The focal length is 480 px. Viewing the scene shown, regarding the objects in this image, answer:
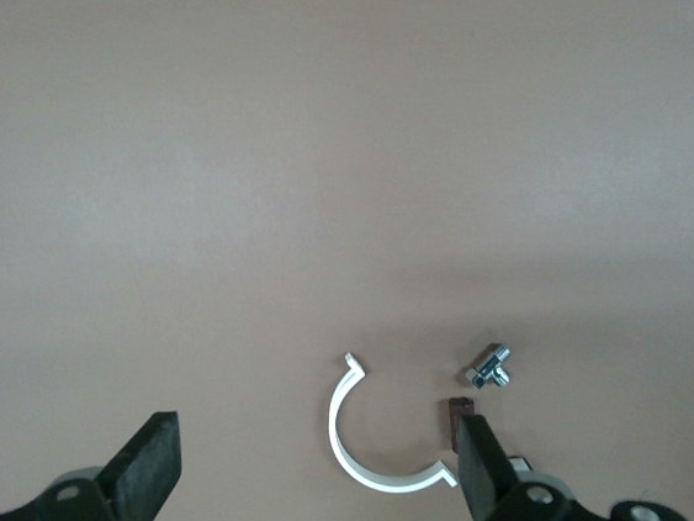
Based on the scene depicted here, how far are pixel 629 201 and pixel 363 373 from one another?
0.377m

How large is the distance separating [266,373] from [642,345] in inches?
17.98

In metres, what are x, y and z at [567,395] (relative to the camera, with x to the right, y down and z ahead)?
(0.268, 0.164, 0.576)

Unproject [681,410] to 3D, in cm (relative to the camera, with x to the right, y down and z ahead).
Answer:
(41.4, 18.6, 58.5)

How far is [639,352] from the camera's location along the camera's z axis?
0.577 meters

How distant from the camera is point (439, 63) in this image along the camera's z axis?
550mm

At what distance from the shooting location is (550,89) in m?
0.555

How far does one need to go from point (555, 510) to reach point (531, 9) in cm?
59.2

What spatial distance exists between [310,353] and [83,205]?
31.2cm

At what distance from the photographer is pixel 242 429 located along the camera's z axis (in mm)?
567

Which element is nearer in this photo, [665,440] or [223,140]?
[223,140]

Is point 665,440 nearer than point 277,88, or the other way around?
point 277,88

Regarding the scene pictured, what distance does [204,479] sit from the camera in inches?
22.40

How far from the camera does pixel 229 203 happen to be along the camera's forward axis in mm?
551

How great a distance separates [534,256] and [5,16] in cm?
66.1

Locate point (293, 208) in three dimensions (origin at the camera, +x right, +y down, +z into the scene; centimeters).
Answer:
(-6.1, -6.1, 55.4)

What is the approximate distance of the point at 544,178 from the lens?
561 millimetres

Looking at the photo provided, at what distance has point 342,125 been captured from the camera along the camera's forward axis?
0.550 metres

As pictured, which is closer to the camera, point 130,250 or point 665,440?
point 130,250

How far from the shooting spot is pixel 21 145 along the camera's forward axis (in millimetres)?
540

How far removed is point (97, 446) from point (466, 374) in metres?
0.445
